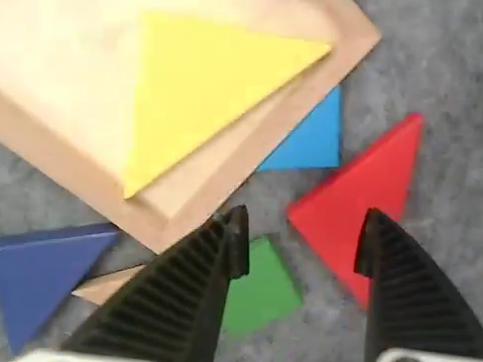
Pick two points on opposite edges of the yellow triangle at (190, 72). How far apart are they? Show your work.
Actual span ~ 4.7 cm
Edges: (149, 15), (228, 124)
Span in the image = sqrt((228 - 149)**2 + (124 - 15)**2) = 135 px
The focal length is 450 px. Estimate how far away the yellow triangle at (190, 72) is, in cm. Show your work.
Depth = focal length * actual span / span in the image = 450 * 4.7 / 135 = 15.7 cm
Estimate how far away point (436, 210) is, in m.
0.20
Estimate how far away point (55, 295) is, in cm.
16.9
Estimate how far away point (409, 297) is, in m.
0.09
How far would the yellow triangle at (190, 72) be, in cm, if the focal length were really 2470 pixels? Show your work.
Depth = focal length * actual span / span in the image = 2470 * 4.7 / 135 = 86.0 cm
